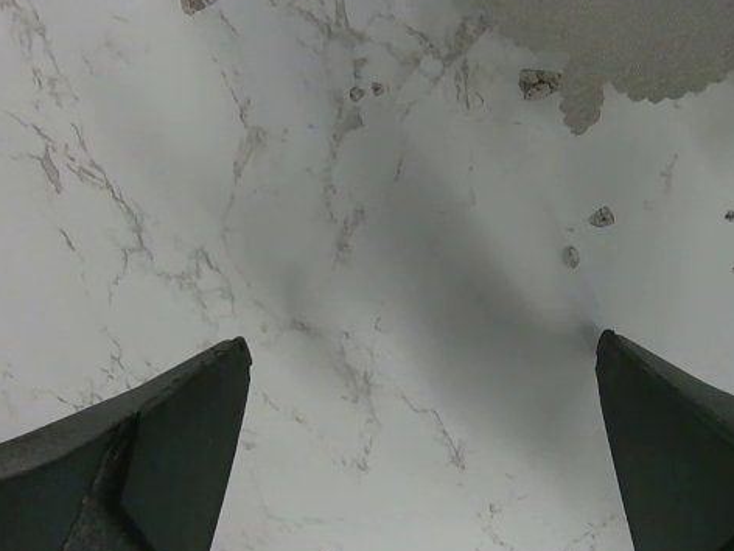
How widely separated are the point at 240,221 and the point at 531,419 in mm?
96

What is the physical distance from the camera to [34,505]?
0.073 meters

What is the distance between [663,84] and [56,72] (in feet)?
0.509

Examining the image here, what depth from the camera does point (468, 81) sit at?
136 mm

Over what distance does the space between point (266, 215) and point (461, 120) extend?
0.059 m

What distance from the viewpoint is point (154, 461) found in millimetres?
102

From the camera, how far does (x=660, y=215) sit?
0.433ft

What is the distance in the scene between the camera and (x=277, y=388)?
18.9 cm

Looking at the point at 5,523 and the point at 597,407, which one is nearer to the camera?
the point at 5,523

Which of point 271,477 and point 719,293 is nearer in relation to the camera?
point 719,293

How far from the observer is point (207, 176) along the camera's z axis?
6.67 inches

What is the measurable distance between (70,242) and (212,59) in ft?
0.256

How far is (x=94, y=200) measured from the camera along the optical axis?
0.609 feet

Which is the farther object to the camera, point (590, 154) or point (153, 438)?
point (590, 154)

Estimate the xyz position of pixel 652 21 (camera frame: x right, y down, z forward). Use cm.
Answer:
(5.0, -4.5, 10.3)

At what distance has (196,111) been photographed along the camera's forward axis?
163 millimetres

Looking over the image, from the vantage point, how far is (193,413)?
0.117 m

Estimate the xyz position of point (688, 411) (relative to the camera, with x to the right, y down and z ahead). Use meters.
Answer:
(0.051, 0.022, 0.092)

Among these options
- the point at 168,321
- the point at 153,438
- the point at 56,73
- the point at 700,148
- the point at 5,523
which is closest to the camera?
the point at 5,523

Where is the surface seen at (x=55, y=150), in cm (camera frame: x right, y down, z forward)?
(-8.9, -3.6, 18.4)

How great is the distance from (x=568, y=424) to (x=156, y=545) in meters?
0.105

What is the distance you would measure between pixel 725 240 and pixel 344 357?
0.339 ft

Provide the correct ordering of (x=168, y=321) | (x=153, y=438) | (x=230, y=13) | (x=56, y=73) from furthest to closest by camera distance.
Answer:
(x=168, y=321), (x=56, y=73), (x=230, y=13), (x=153, y=438)
